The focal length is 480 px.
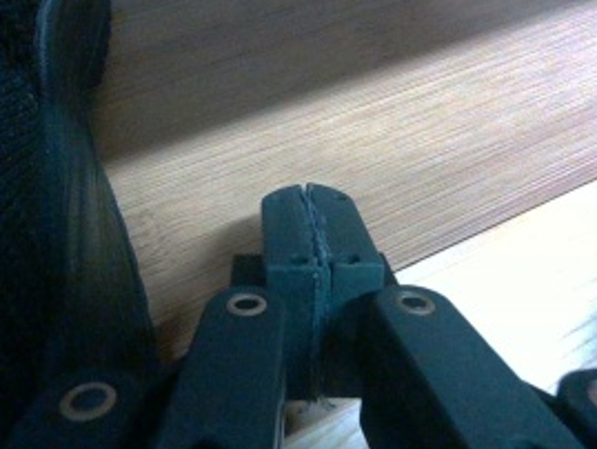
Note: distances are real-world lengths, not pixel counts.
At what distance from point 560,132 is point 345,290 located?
0.098 meters

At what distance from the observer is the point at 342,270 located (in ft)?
0.248

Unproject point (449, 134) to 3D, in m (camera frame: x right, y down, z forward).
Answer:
(0.042, -0.025, 0.138)

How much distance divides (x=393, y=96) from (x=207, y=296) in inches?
3.20

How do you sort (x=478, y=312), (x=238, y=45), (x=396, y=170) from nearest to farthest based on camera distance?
(x=478, y=312), (x=396, y=170), (x=238, y=45)

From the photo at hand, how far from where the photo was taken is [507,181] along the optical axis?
130mm

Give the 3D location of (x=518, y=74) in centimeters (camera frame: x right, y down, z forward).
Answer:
(6.7, -4.6, 15.2)

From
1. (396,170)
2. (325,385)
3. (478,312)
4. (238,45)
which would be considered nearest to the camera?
(325,385)

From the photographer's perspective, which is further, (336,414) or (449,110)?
(449,110)

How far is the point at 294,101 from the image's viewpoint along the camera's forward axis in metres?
0.142

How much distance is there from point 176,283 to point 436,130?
0.272ft

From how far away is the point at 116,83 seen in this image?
14.3 cm

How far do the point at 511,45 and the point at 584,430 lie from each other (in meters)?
0.136

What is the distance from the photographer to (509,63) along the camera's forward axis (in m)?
0.154

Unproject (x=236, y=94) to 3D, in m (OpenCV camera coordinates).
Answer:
(-0.019, -0.039, 0.142)

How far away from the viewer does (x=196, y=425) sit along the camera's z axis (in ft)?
0.162

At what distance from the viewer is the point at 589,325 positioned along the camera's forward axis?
0.114 m

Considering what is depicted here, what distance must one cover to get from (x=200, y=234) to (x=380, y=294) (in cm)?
5.7

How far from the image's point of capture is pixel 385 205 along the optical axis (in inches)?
4.90

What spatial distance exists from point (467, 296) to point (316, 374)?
0.152 feet

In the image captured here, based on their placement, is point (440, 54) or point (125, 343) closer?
point (125, 343)

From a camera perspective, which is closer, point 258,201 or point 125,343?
point 125,343

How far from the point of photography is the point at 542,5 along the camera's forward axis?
17.0cm
